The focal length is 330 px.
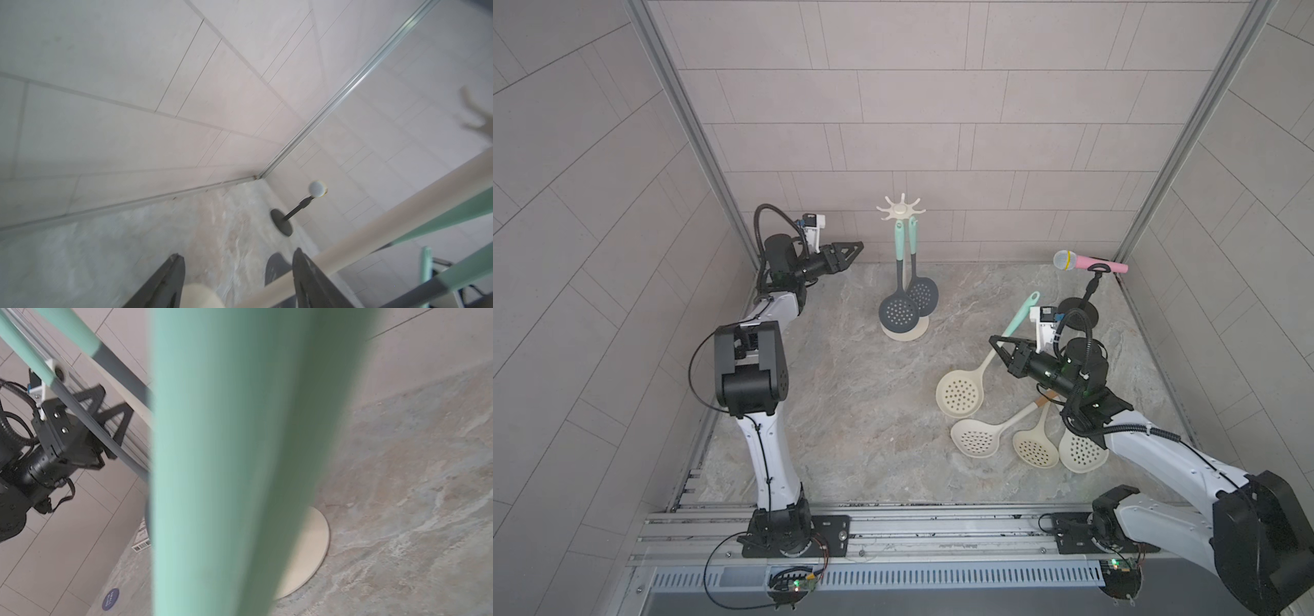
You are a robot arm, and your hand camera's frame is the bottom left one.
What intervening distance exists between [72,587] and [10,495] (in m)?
0.386

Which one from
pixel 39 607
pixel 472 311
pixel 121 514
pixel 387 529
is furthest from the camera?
pixel 121 514

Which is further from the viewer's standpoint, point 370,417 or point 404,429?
point 370,417

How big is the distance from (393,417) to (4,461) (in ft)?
1.693

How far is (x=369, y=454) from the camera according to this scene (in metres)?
0.468

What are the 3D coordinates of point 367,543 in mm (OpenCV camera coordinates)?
(123, 83, 371)

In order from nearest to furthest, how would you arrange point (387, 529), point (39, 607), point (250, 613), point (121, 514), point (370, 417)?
point (250, 613) → point (387, 529) → point (370, 417) → point (39, 607) → point (121, 514)

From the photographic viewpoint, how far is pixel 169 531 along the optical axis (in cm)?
4.9

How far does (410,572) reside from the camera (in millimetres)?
324

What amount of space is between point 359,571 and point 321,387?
0.338 m

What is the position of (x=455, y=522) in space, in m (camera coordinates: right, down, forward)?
(0.181, 0.055, 0.337)

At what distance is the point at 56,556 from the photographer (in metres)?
0.683

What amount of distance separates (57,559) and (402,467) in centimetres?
69.4

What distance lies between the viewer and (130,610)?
0.545 meters

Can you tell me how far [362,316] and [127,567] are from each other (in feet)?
2.322

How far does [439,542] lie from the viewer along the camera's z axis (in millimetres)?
330

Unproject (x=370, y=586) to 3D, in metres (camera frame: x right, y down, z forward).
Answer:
(0.116, 0.113, 0.332)

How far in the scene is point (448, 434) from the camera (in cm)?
41.5

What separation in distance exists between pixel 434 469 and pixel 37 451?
46.5 cm

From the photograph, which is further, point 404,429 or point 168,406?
point 404,429

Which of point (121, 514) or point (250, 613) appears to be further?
point (121, 514)

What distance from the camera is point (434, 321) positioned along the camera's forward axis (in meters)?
0.465

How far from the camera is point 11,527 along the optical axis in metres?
0.397
